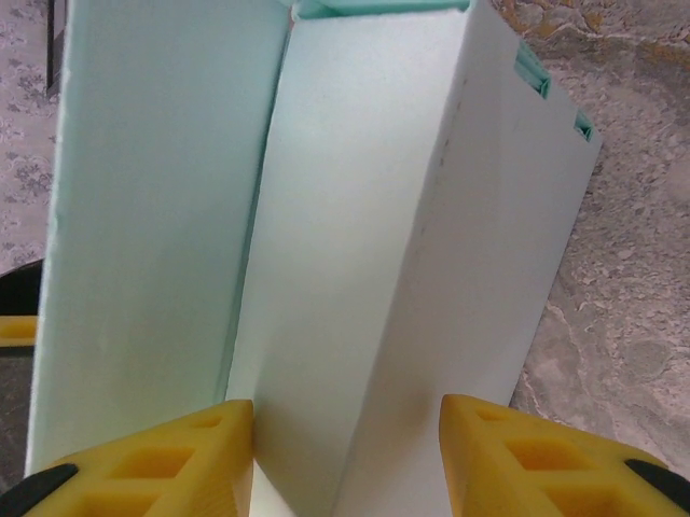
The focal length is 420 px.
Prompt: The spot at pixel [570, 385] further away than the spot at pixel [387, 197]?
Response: yes

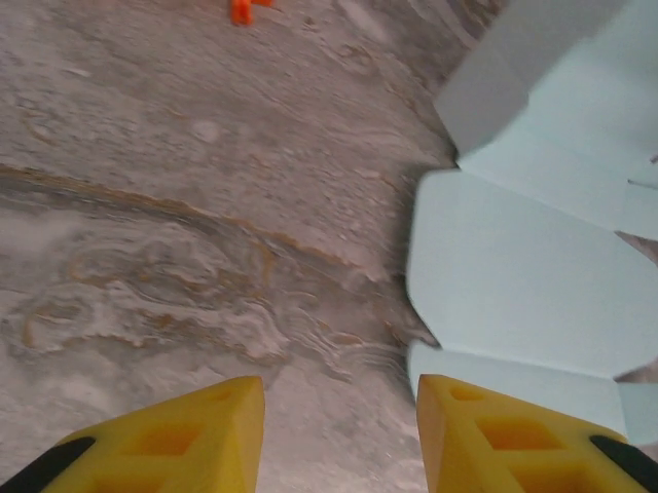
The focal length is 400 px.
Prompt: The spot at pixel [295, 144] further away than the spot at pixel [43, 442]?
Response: yes

